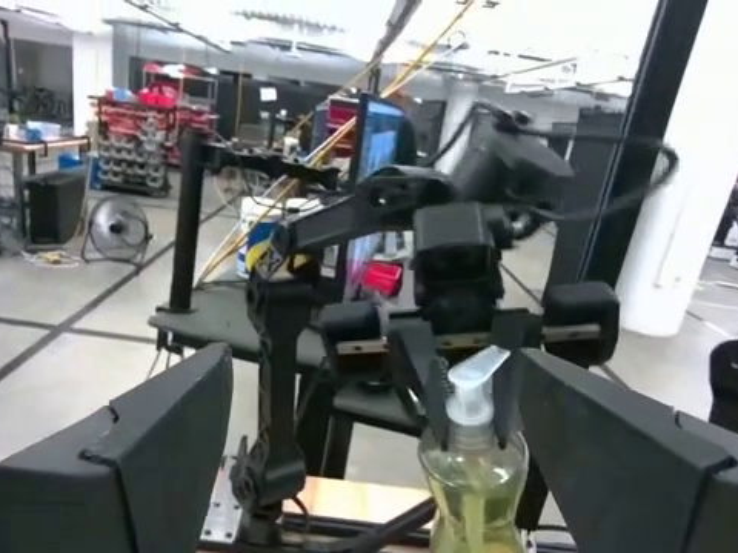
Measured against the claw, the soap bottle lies right.
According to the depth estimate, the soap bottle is 28 cm from the camera.
